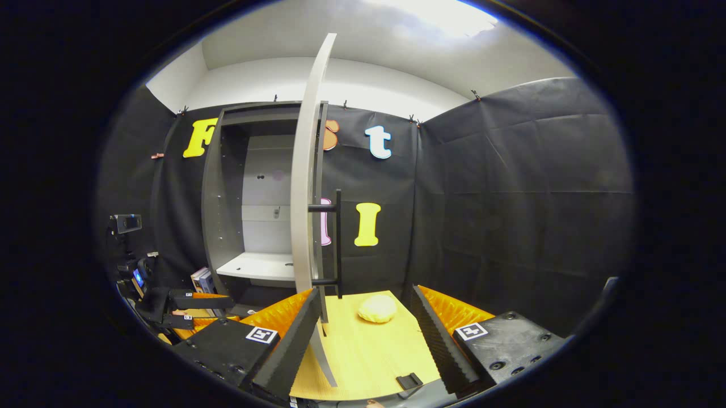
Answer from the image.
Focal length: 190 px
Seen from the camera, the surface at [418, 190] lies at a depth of forty-five inches.
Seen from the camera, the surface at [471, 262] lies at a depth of thirty-one inches.
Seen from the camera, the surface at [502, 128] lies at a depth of twenty-five inches.
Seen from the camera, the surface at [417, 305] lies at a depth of five inches.
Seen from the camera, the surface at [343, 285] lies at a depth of forty-one inches.
